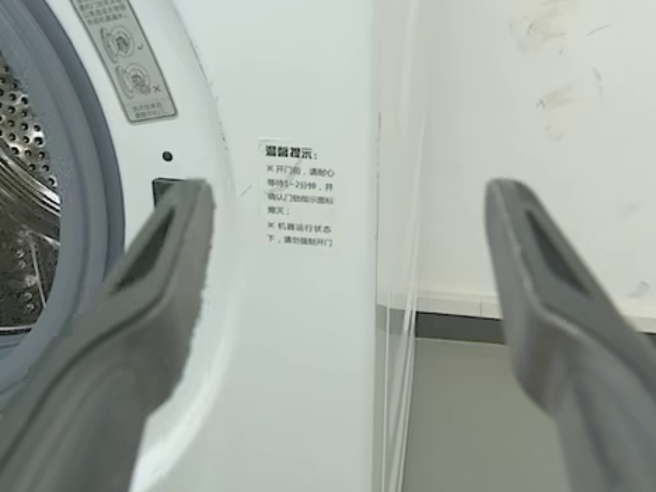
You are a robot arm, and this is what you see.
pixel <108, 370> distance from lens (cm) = 8
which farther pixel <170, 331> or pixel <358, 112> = pixel <358, 112>
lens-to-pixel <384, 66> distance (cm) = 28
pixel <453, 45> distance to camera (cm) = 85
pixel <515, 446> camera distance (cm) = 86
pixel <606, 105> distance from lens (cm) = 85
